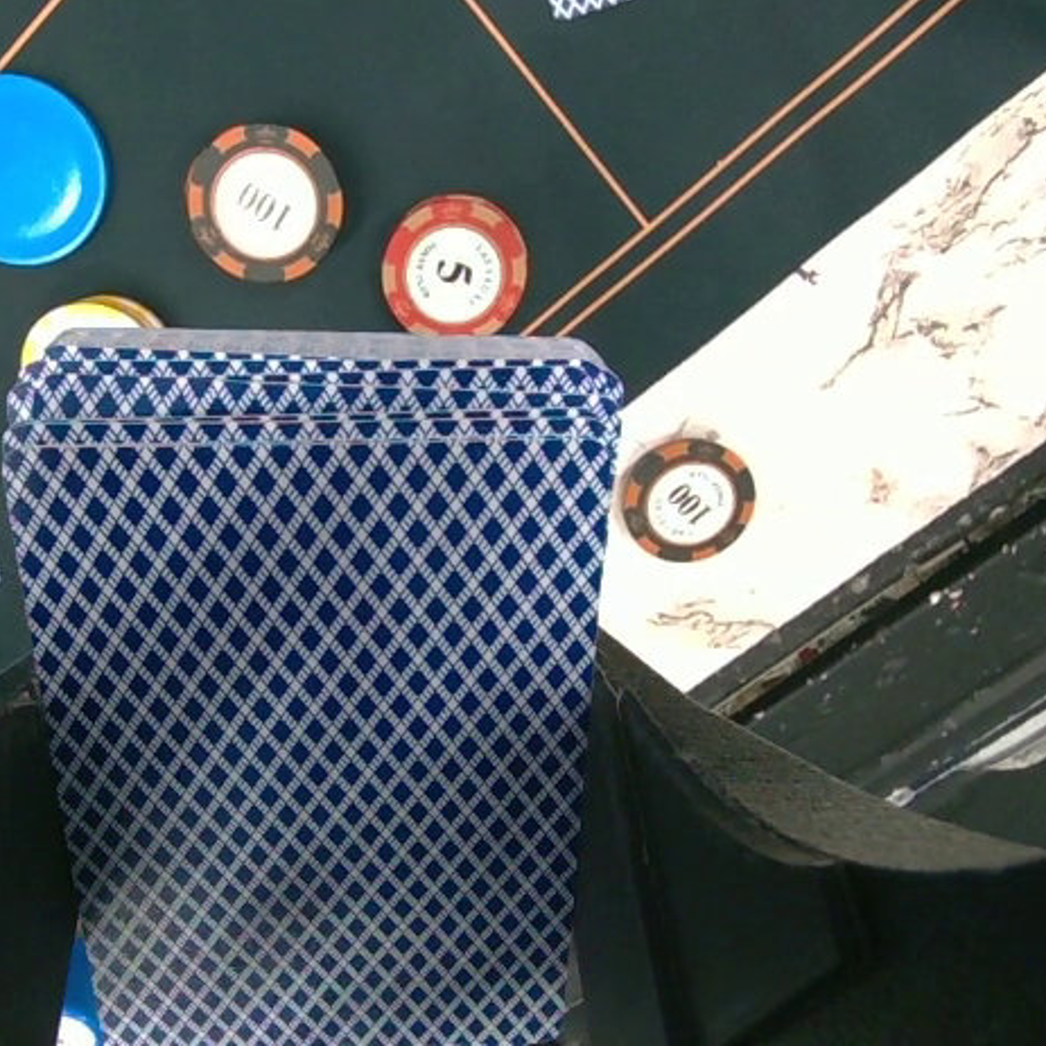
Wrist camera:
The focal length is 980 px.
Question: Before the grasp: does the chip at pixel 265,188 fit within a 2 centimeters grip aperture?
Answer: No.

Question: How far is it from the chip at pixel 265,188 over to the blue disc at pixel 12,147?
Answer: That's roughly 7.4 centimeters.

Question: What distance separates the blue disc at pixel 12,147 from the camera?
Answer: Maybe 26.4 centimeters.

